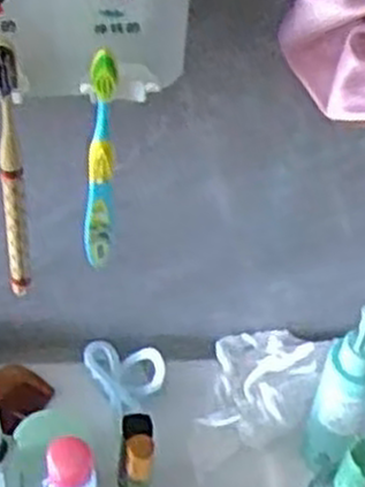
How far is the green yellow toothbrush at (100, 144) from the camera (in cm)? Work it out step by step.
Edge pixels: (105, 48), (96, 267)
True span across the view ~ 11.5 cm
Span in pixels = sqrt((105 - 96)**2 + (267 - 48)**2) = 219 px
Focal length ~ 900 px
Distance = focal length * true span / span in pixels = 900 * 11.5 / 219 = 47.3 cm
